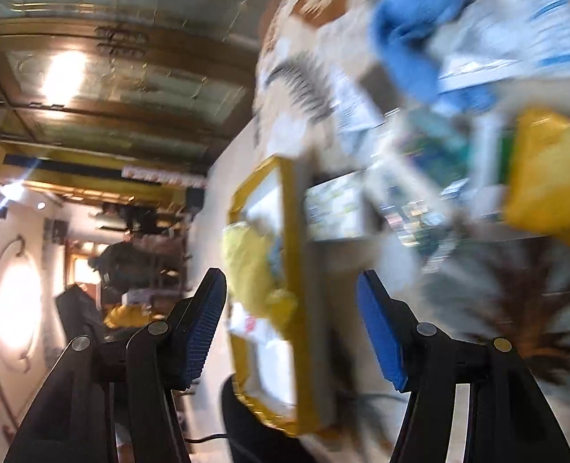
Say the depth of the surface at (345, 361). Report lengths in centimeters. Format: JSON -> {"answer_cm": 23.1}
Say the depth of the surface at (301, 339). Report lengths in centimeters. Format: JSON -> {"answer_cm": 22.9}
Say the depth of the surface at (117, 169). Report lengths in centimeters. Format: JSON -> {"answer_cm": 234.7}
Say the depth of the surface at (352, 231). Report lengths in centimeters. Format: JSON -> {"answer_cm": 21.1}
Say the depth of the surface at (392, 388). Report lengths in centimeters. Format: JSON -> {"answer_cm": 18.1}
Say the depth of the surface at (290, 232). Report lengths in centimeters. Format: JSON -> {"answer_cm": 25.7}
